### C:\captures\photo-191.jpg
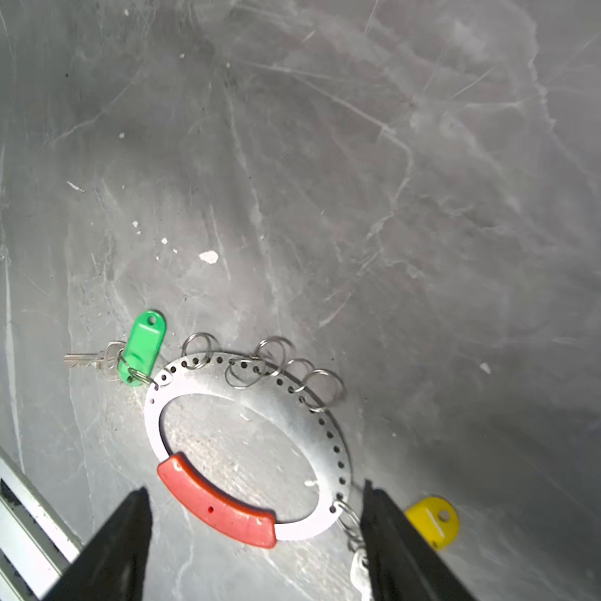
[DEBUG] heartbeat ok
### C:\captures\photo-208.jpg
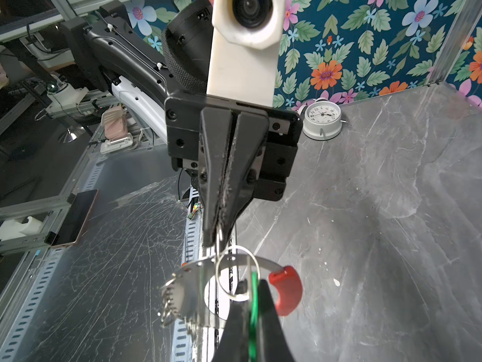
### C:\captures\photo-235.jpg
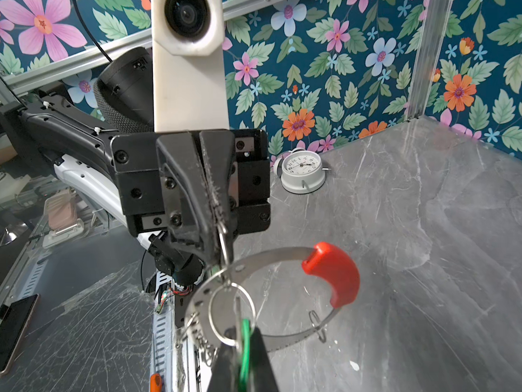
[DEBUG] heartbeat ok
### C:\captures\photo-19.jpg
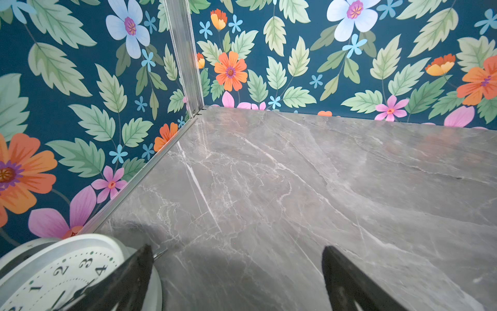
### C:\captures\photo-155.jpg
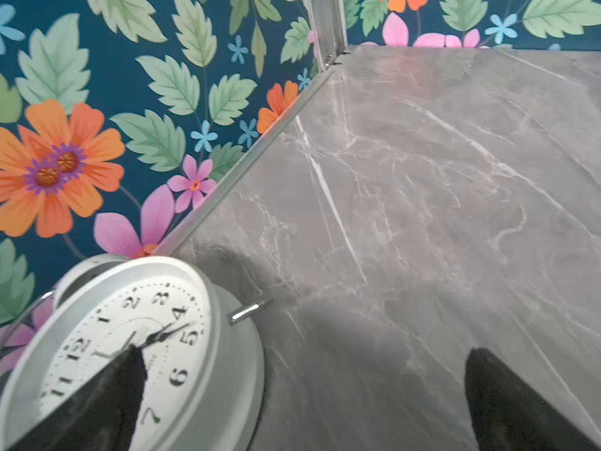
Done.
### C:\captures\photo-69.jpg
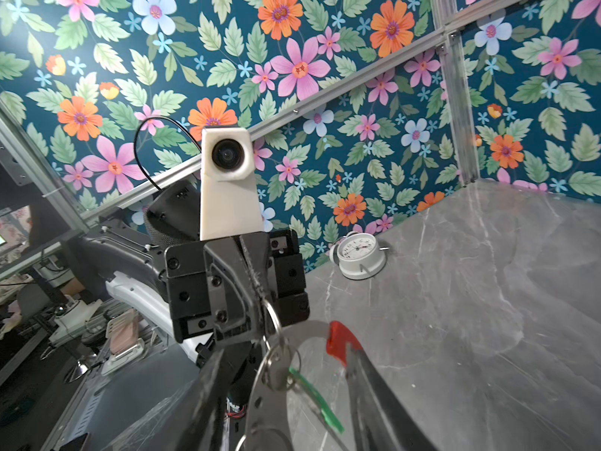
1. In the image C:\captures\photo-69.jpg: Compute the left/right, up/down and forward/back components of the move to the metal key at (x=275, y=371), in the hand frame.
0.4 cm to the left / 1.3 cm down / 0.5 cm forward
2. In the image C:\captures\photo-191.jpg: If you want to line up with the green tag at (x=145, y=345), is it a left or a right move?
Left
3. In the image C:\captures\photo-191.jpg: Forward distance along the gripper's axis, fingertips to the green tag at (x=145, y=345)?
14.0 cm
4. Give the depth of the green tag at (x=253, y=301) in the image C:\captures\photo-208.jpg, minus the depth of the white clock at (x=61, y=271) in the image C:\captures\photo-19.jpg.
-5.4 cm
